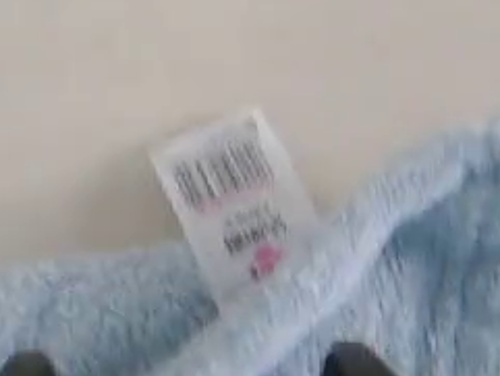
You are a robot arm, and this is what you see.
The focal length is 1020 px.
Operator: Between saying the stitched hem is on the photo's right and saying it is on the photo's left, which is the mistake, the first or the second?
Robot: the second
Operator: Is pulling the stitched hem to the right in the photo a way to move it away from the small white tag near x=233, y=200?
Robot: yes
